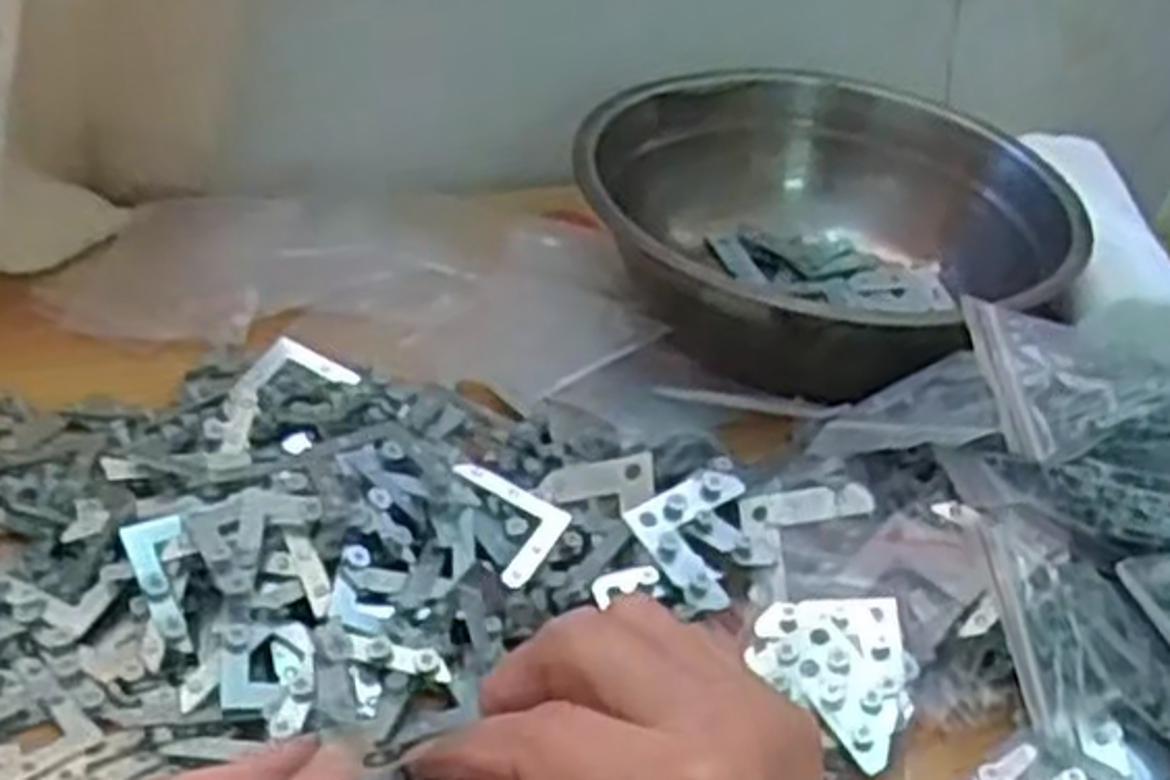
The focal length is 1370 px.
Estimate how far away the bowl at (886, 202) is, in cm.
58.6
